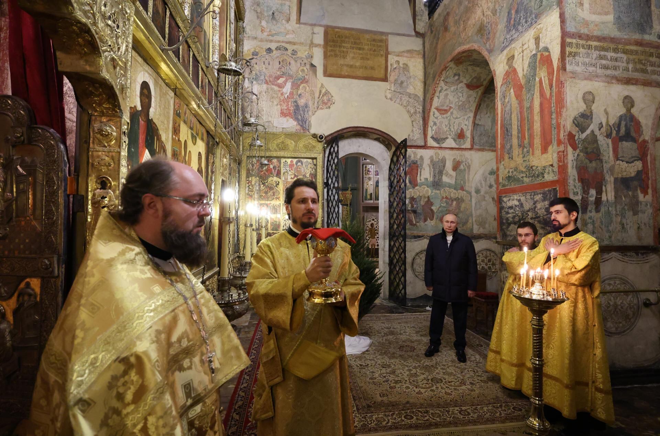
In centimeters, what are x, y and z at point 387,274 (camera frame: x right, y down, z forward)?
(175, 172, 1010)

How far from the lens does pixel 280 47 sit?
962 cm

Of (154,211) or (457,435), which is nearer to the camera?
(154,211)

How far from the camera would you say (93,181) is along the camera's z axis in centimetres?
190

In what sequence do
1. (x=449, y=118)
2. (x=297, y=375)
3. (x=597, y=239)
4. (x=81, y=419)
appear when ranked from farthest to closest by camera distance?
(x=449, y=118) → (x=597, y=239) → (x=297, y=375) → (x=81, y=419)

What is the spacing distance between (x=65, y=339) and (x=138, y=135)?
6.77 feet

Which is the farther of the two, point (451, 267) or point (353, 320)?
point (451, 267)

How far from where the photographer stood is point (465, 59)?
8.64 metres

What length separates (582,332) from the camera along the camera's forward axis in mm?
3377

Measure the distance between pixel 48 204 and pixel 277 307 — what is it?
137 cm

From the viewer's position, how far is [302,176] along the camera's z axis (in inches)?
373

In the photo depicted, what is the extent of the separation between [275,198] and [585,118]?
7130 millimetres

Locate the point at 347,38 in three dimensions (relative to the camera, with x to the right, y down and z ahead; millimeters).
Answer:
(517, -5460, 10031)

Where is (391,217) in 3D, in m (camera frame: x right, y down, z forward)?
(1.80, -0.02, 9.77)

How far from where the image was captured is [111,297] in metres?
1.14

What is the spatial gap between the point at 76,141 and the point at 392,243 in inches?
332

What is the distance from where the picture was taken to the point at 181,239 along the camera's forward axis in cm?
143

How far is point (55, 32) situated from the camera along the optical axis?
1591mm

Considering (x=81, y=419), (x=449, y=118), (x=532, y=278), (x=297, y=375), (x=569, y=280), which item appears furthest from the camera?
(x=449, y=118)

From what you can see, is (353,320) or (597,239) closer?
(353,320)

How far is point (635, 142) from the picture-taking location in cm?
492

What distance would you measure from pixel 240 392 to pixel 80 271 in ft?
11.0

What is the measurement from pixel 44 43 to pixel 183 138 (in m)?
1.91
